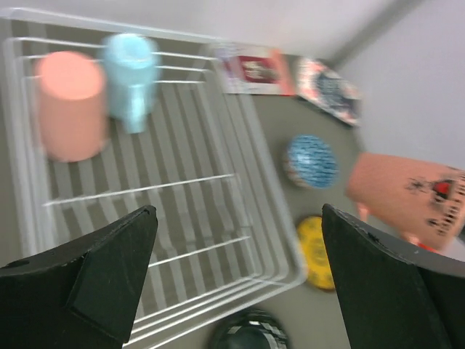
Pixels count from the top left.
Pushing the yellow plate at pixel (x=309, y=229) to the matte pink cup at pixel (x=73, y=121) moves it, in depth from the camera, closer
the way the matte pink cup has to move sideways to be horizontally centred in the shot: right.
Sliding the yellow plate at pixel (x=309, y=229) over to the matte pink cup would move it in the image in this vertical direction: up.
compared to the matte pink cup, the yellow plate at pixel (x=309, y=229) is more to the right in this shot.
